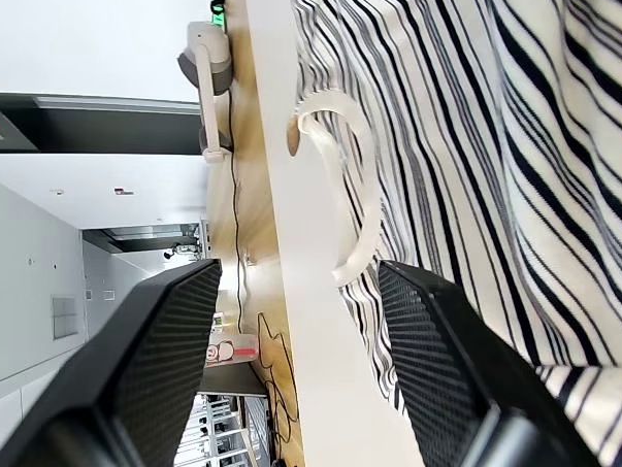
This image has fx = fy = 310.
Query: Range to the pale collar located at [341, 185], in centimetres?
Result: 26.6 cm, roughly.
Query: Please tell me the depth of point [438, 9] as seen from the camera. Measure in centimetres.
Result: Point [438, 9] sits about 16.4 cm away.
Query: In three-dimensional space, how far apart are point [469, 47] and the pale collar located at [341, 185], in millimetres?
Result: It comes to 135 mm.
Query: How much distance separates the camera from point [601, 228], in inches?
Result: Roughly 3.9 in.
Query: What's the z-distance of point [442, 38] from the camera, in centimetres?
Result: Depth: 16.3 cm.
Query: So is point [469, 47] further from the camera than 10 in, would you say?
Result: no
